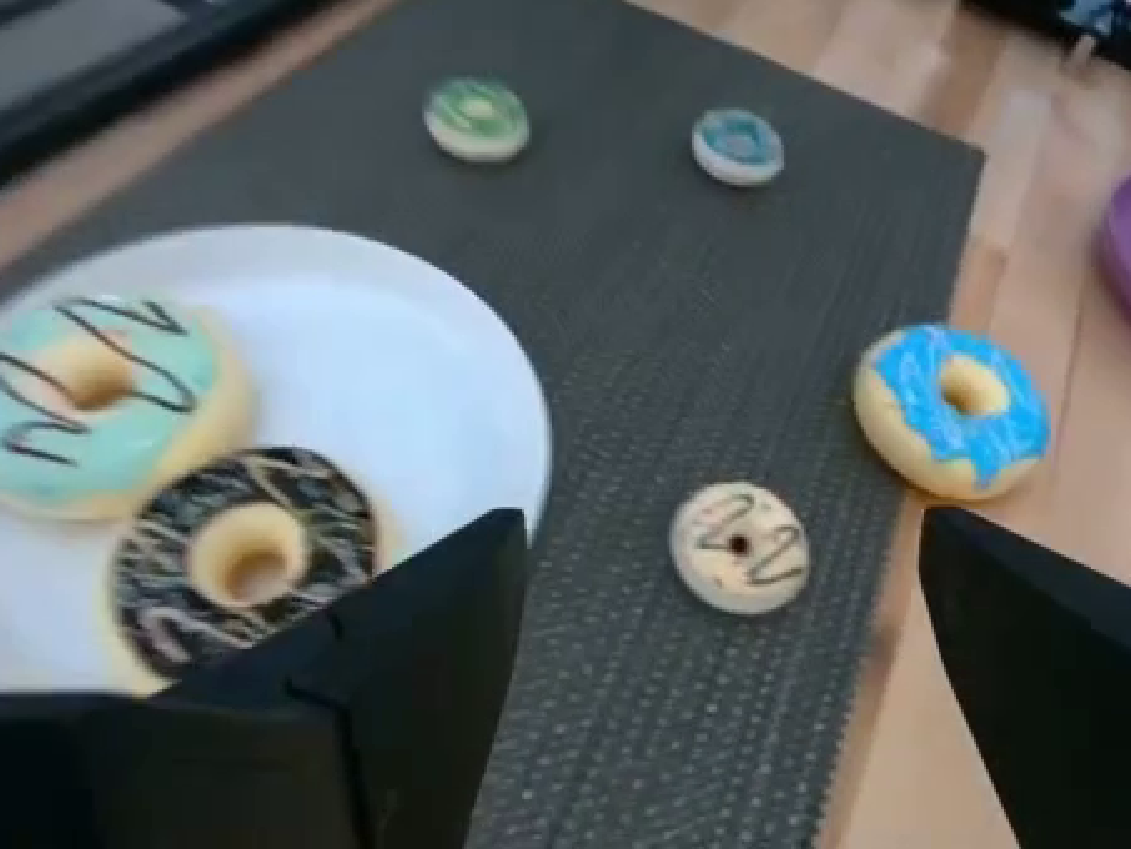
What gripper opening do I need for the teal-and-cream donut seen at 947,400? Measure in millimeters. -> 77
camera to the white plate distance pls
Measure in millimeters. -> 301
